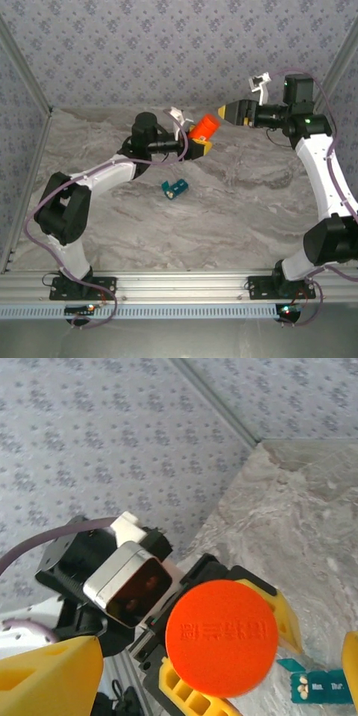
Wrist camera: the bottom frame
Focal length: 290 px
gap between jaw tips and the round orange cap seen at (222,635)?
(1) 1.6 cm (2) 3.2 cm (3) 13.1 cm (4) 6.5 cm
2
